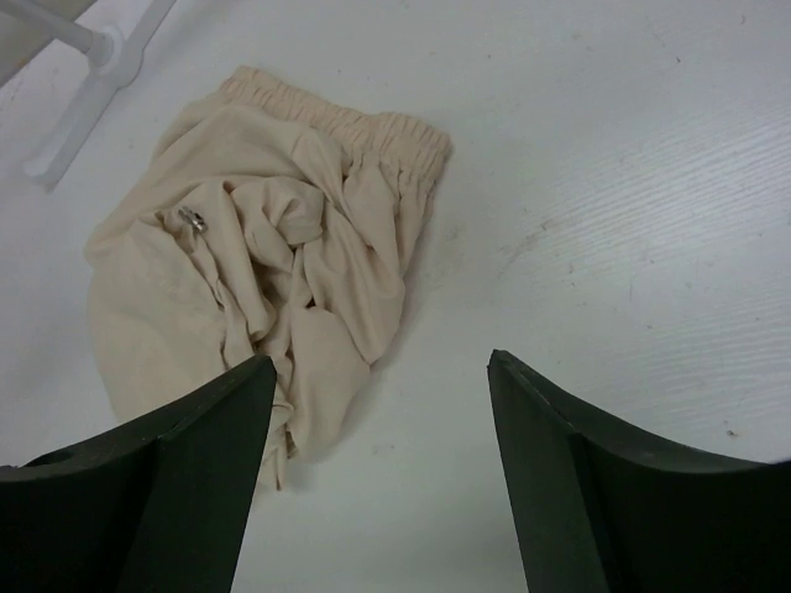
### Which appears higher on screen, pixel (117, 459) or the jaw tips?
the jaw tips

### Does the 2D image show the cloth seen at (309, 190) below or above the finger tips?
above

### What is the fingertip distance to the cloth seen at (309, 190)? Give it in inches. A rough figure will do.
roughly 9 inches

